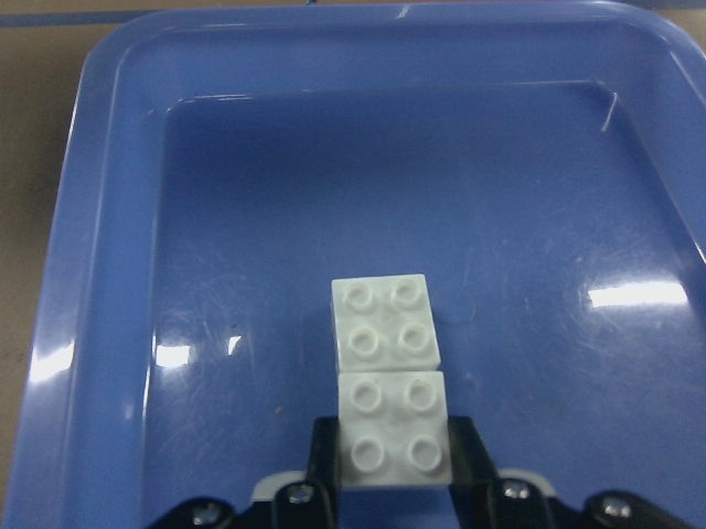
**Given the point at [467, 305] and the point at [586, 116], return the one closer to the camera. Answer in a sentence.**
I'd say the point at [467, 305].

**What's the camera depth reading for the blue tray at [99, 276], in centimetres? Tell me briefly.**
Estimated at 17 centimeters.

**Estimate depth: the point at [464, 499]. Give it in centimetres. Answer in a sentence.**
I'd say 11 centimeters.

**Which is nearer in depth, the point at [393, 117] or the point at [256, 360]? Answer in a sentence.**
The closer one is the point at [256, 360].

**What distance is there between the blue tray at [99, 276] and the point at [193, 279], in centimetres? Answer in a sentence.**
It's about 3 centimeters.

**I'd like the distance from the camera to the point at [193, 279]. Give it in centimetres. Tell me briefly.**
19 centimeters, roughly.

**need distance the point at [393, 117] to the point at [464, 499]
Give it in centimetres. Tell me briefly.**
Approximately 17 centimeters.

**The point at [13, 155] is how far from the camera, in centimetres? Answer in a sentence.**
The depth is 22 centimeters.

